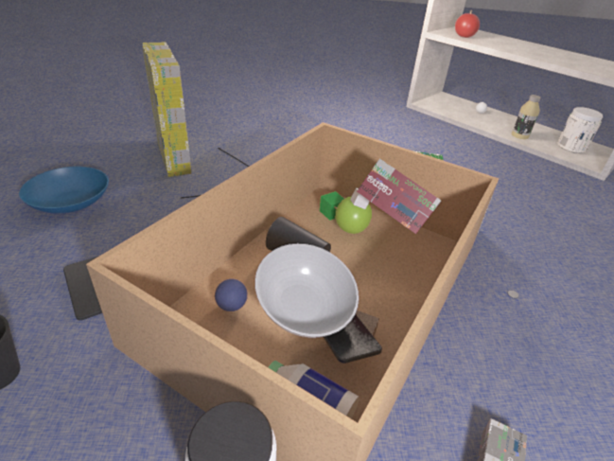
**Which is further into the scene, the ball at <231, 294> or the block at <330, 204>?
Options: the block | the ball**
the block

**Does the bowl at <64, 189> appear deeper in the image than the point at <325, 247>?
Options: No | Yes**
Yes

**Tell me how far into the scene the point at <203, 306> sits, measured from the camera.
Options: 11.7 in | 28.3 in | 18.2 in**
28.3 in

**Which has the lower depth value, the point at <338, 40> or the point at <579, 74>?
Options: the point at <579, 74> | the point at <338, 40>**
the point at <579, 74>

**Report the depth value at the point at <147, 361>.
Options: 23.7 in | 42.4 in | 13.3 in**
23.7 in

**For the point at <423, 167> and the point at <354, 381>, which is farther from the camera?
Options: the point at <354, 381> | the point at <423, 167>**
the point at <423, 167>

